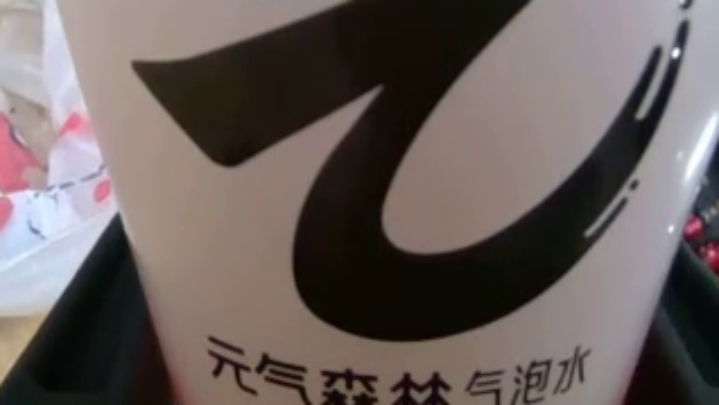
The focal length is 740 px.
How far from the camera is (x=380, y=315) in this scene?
2.61 inches

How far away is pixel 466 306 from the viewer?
6.6cm

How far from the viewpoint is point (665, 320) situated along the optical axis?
0.089 metres

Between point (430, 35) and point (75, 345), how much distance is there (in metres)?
0.056

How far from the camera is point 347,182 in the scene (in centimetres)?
6.0

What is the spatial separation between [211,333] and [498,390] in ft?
0.094

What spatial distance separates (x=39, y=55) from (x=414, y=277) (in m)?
0.338

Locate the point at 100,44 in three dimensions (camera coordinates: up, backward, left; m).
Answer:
(0.013, -0.061, 0.022)

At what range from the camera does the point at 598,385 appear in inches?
3.09

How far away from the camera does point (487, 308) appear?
0.067m

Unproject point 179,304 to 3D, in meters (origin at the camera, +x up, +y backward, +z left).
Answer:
(-0.010, -0.074, 0.018)

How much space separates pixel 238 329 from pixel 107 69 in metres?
0.027

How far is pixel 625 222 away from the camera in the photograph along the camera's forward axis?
66mm

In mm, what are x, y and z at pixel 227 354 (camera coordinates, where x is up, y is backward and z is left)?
(-15, -74, 13)

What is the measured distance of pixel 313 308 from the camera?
2.63 inches

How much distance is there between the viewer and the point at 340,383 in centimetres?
7.1
